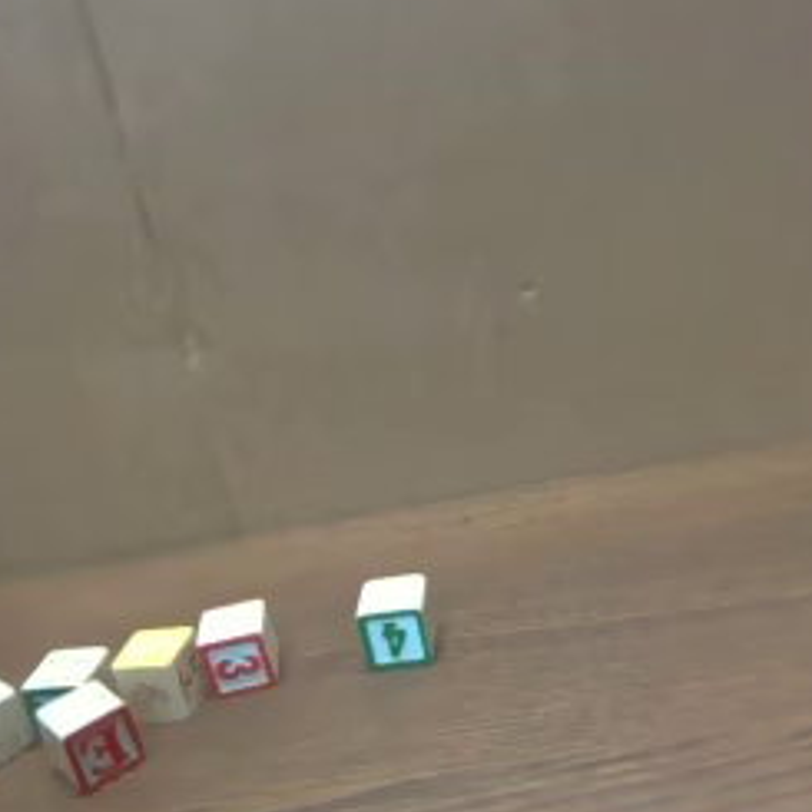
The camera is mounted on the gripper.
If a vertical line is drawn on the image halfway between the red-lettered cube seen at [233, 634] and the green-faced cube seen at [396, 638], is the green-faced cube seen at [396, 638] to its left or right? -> Right
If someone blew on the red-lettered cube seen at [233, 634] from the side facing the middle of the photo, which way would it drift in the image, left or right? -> Left
